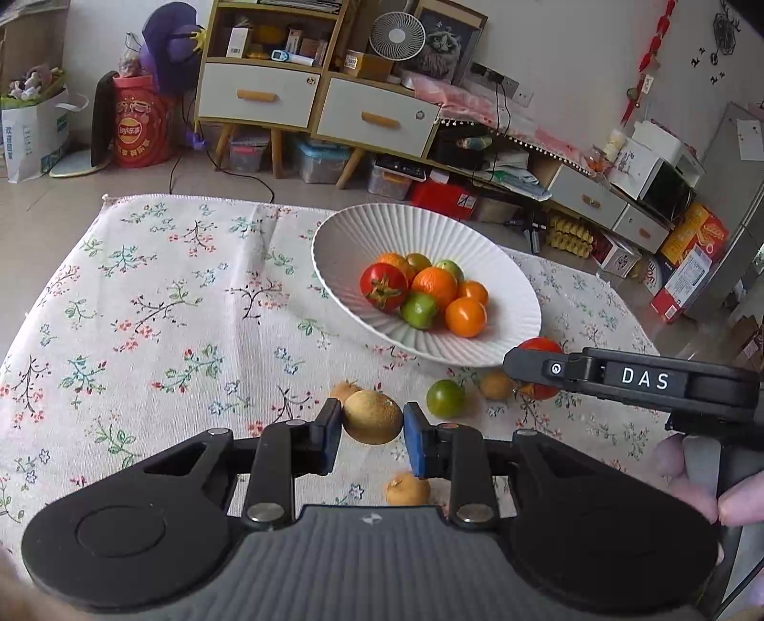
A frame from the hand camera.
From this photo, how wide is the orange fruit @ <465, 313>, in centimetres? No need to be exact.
I'd say 3 centimetres.
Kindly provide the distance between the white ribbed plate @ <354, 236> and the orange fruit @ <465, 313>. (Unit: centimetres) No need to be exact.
roughly 13 centimetres
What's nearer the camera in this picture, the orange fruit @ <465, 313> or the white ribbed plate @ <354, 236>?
The orange fruit.
